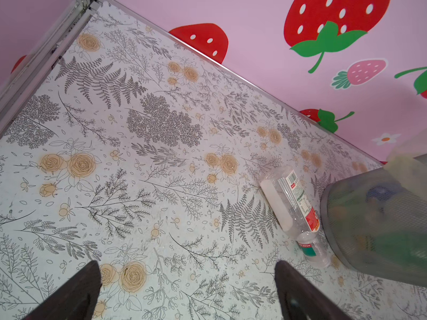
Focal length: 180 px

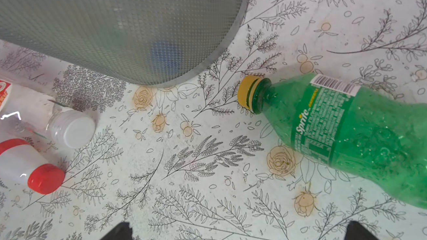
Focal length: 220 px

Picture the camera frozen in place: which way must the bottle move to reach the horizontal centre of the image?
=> left
